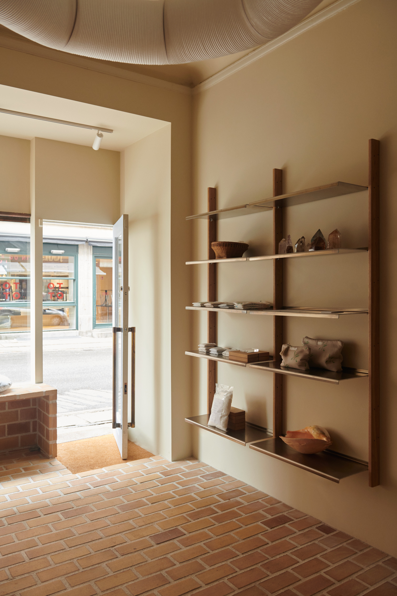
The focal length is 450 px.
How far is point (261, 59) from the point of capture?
3.17 m

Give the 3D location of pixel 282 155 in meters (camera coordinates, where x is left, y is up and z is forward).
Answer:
(-0.56, 0.95, 3.02)

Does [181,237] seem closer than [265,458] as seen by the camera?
No

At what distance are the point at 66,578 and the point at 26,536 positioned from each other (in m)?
0.53

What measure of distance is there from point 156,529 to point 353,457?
1.23m

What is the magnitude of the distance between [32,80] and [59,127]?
0.73 meters

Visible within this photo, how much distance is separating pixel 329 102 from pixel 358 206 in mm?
674

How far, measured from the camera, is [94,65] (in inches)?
133

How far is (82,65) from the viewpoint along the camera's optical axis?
11.0ft

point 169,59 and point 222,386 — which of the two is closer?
point 169,59

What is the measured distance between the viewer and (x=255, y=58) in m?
3.21

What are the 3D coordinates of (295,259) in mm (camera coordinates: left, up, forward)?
(-624, 245, 2902)

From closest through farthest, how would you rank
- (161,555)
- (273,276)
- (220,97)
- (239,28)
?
(239,28), (161,555), (273,276), (220,97)

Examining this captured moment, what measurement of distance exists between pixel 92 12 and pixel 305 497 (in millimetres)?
2903

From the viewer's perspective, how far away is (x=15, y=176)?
4.18 metres

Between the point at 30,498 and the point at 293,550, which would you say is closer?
the point at 293,550

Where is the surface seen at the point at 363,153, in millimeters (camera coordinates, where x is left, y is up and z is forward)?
(-911, 799, 2506)

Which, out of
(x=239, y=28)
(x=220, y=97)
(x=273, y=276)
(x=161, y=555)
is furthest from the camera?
(x=220, y=97)

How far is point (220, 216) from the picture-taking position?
11.5ft

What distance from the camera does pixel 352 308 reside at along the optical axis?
254 centimetres

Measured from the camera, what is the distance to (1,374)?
13.7ft

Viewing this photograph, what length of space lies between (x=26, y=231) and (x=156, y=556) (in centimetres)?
306

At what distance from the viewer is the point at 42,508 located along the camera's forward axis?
2951mm
